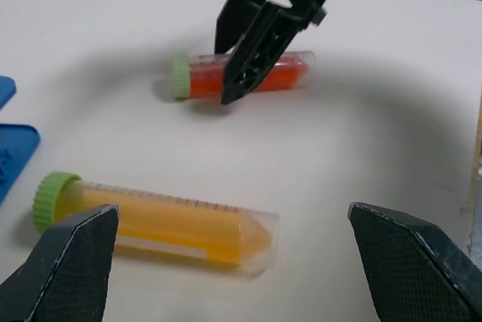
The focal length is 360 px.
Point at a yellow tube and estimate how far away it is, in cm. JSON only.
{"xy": [156, 224], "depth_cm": 17.1}
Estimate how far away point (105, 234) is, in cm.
9.2
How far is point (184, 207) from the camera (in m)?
0.177
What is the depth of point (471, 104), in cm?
28.1
